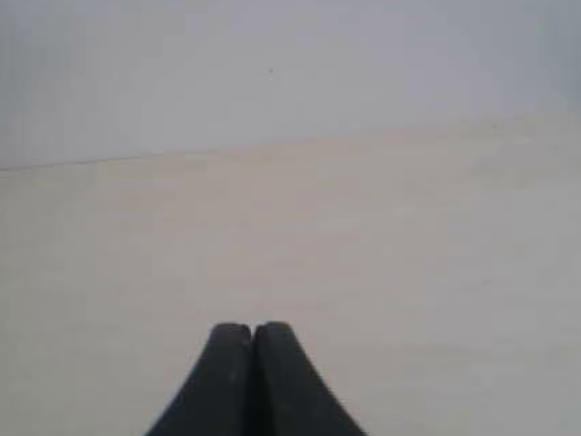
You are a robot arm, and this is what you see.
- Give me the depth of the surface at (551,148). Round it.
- Maybe 0.67 metres.
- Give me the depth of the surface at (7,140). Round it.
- Maybe 0.65 metres.
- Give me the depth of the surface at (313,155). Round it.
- Maybe 0.67 metres.
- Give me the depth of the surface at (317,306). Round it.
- Maybe 0.46 metres.
